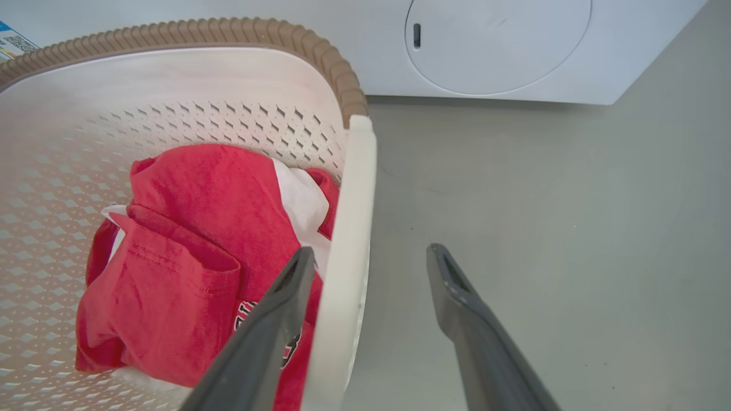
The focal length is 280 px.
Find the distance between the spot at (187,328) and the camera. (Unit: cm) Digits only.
17.3
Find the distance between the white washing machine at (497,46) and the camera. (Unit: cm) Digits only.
17.1
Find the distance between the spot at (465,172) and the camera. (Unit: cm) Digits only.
25.7
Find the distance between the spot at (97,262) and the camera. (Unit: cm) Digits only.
22.8
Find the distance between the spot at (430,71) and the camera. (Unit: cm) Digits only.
20.2
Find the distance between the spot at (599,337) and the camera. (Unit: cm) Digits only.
20.6
